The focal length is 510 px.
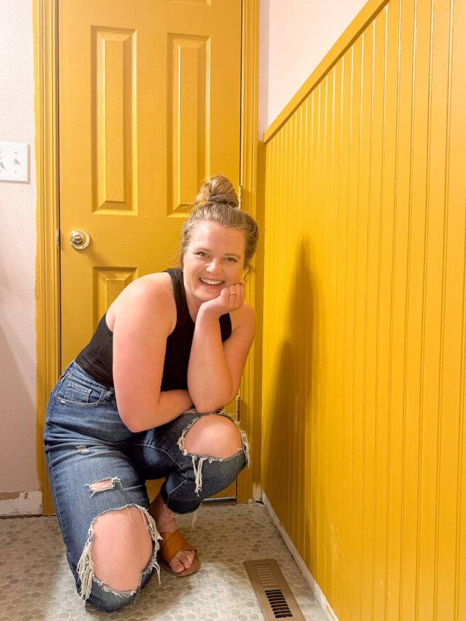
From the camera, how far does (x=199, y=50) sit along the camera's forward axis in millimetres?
1830

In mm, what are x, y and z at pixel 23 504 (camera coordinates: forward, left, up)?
(1821, 748, -691)

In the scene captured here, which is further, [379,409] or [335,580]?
[335,580]

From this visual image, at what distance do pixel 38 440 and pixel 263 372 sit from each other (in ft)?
2.74

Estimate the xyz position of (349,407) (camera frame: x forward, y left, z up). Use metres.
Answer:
(1.10, -0.25, -0.21)

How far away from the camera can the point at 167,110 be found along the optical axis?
1.82 m

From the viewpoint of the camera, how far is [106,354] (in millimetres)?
1441

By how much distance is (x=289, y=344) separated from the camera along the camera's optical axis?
1549 millimetres

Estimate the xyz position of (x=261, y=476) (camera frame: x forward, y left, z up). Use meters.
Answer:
(1.93, -0.11, -0.63)

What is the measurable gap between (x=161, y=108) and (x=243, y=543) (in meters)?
1.49

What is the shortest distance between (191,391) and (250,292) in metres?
0.54

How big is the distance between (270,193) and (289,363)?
0.63m

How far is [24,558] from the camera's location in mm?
1513

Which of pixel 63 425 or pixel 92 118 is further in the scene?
pixel 92 118

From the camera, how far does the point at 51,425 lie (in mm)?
1500

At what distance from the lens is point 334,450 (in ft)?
3.89

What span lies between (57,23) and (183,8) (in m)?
0.44

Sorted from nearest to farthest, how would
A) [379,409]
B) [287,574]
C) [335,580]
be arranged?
[379,409] → [335,580] → [287,574]

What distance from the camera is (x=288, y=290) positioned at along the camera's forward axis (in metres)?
1.56

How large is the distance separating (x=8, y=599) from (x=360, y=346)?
1096mm

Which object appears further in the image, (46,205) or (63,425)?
(46,205)

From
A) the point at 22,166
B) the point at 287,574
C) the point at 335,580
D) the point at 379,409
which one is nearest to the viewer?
the point at 379,409

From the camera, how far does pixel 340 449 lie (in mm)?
1149
